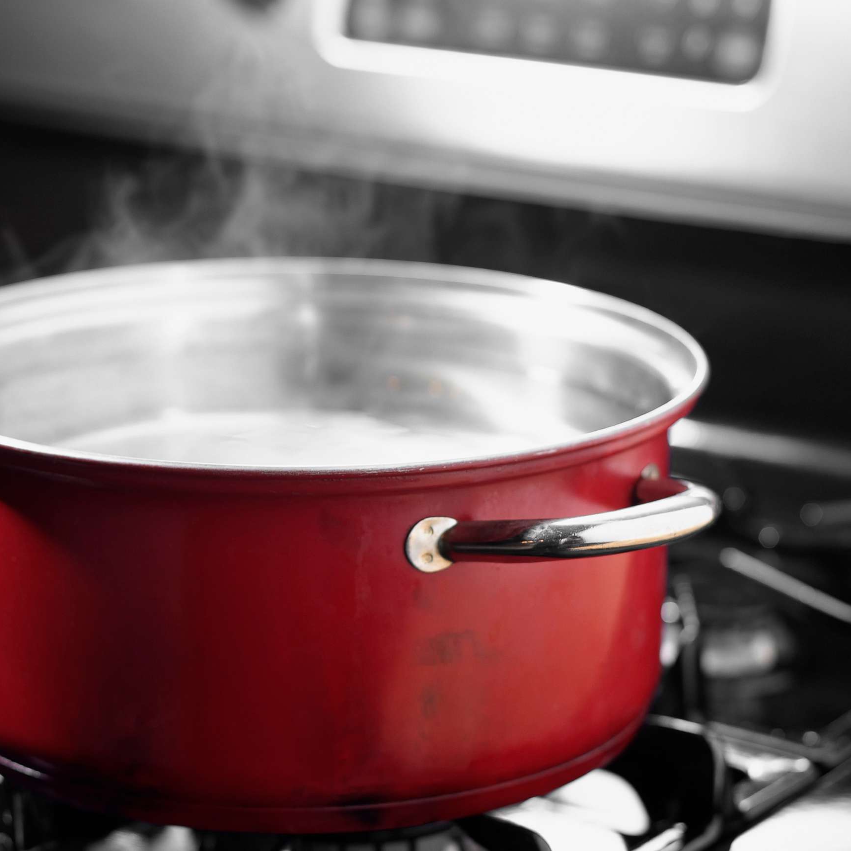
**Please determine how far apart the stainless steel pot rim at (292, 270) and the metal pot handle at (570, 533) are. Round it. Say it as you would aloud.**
twenty-two centimetres

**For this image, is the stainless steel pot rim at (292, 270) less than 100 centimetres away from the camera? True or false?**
true

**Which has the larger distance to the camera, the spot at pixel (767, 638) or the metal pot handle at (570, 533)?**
the spot at pixel (767, 638)

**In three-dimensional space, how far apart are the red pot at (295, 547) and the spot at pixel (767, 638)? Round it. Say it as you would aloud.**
twenty-five centimetres

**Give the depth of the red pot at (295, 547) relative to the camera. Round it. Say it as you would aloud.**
fifty-seven centimetres

